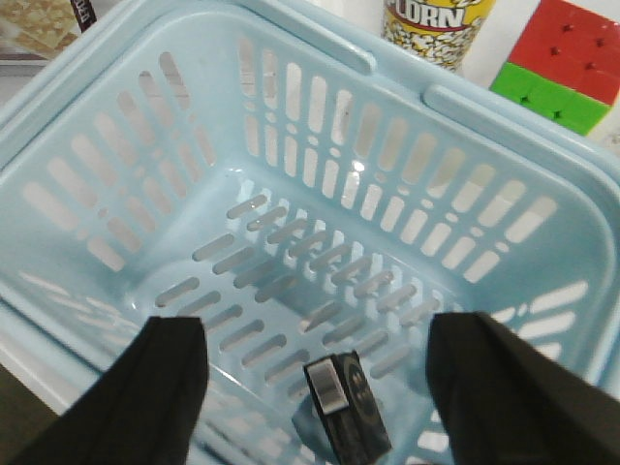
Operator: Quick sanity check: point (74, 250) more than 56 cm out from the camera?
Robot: no
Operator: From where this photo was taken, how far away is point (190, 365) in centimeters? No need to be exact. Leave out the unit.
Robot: 10
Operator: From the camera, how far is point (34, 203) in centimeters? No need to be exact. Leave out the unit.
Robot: 26
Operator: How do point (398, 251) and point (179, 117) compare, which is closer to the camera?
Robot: point (179, 117)
